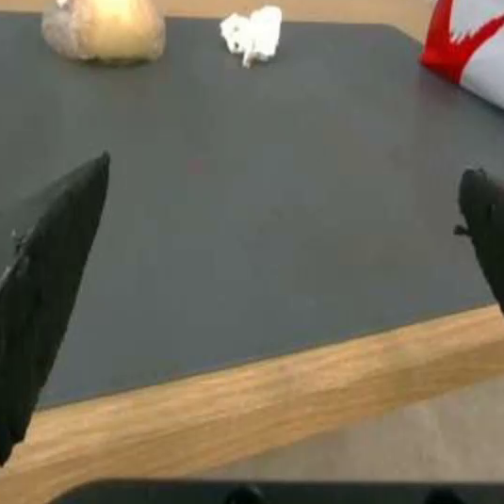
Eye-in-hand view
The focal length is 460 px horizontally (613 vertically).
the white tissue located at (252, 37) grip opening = 5 centimetres
